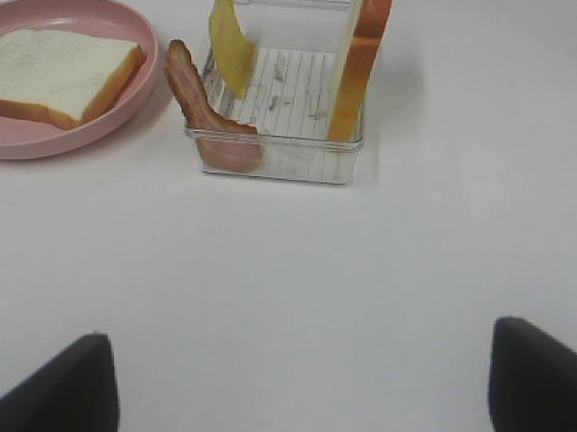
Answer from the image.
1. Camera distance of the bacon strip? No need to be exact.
roughly 46 centimetres
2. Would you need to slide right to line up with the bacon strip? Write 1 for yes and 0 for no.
0
